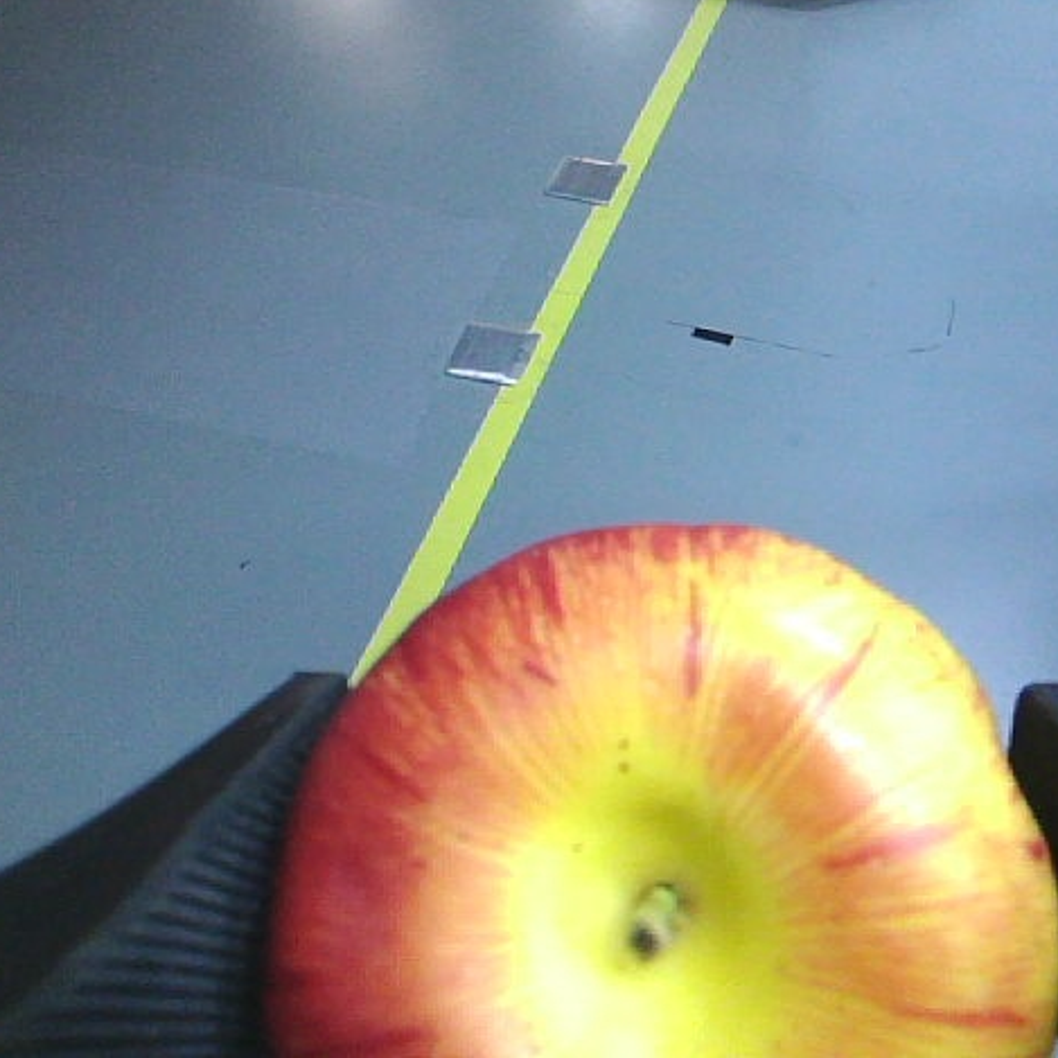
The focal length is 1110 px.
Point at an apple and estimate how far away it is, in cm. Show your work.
Location: (668, 797)
Opposite edges: (301, 791), (1018, 791)
Size in pixels = 1018 - 301 = 717 px
Real size ≈ 6.6 cm
Distance from the camera = focal length · real size / size in pixels = 1110 · 6.6 / 717 = 10.2 cm
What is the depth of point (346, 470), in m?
1.575
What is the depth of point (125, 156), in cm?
205.0
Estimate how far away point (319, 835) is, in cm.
9.9
